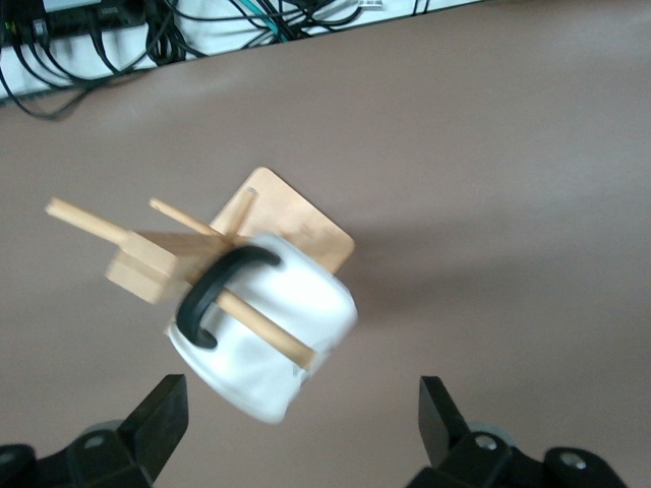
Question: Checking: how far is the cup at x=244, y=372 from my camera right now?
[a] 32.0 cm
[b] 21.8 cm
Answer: b

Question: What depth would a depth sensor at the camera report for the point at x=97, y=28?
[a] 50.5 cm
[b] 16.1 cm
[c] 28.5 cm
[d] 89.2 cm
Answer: a

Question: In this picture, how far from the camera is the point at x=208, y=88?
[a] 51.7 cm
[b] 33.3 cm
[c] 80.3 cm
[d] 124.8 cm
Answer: a

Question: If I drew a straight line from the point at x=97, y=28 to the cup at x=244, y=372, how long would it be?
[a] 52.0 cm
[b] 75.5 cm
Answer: a

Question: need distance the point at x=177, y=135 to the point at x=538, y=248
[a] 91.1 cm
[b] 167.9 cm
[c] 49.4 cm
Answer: c

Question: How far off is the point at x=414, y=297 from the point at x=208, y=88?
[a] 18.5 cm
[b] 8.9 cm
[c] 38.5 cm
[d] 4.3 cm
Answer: c

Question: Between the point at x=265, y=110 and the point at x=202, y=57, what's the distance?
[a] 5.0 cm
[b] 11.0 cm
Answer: b

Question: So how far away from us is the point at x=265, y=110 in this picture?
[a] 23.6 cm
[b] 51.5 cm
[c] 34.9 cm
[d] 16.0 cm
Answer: b

